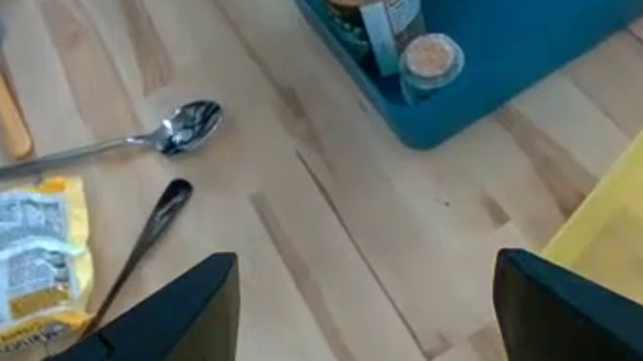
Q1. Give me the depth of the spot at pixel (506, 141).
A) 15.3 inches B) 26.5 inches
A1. A)

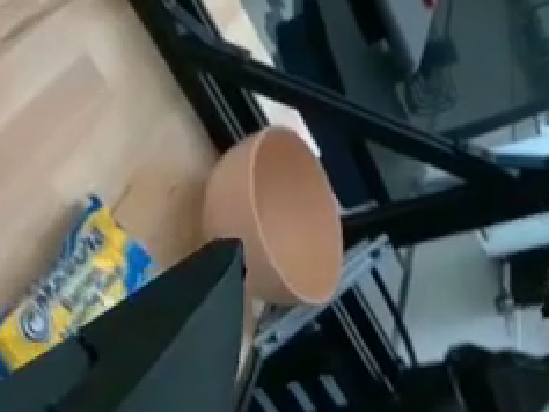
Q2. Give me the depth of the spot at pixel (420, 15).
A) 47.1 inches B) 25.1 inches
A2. A)

